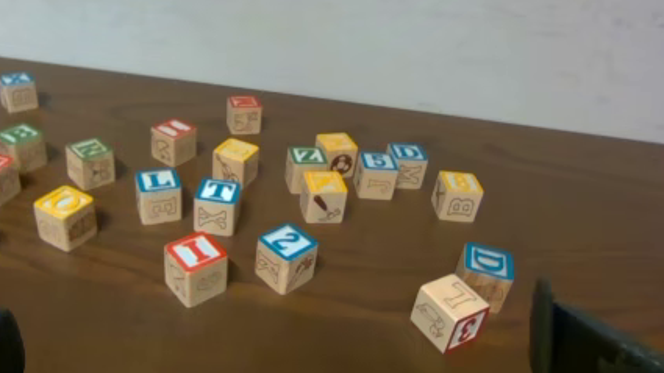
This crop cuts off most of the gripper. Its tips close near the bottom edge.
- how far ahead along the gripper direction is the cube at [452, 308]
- 16.6 centimeters
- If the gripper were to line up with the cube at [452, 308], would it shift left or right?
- right
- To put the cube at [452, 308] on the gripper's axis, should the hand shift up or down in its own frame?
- down
